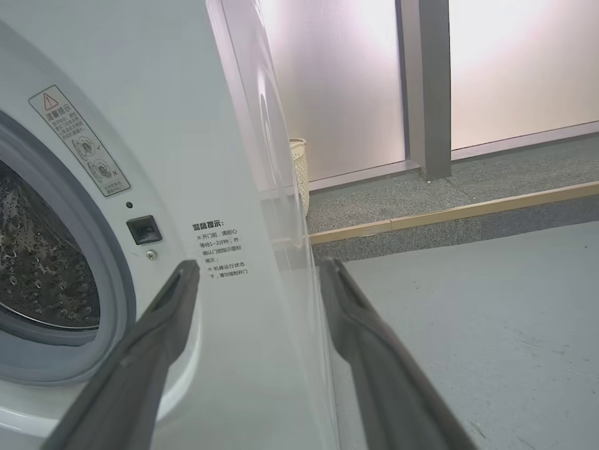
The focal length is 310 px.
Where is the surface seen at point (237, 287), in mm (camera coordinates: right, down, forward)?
(-48, 47, 231)

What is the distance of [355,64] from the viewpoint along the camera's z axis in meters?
1.060

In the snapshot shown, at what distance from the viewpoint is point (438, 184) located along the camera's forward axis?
106.7cm

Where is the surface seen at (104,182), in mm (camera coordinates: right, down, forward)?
(-145, -31, 212)

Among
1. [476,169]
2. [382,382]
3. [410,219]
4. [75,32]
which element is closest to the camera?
[382,382]

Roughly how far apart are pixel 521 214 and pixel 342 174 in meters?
0.558

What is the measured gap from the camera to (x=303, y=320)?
293 mm

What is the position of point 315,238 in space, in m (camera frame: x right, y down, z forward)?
(0.042, 0.041, 0.938)

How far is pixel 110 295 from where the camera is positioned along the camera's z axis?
0.255 m

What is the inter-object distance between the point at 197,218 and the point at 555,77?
52.10 inches

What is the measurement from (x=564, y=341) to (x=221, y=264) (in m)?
0.703

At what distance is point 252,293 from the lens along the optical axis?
0.234 meters

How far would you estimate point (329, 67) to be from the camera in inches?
41.64

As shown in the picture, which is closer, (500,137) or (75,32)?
(75,32)

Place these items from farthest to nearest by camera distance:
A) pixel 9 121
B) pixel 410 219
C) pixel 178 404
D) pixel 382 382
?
pixel 410 219
pixel 178 404
pixel 9 121
pixel 382 382

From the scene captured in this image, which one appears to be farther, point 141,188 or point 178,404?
point 178,404

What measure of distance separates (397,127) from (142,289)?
1102 millimetres

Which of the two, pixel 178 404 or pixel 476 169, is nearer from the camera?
pixel 178 404

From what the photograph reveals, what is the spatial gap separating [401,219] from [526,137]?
1.980 ft

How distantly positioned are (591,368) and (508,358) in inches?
4.77

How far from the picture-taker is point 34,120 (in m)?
0.191

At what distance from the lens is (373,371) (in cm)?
7.2

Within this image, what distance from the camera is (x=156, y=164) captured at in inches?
7.42
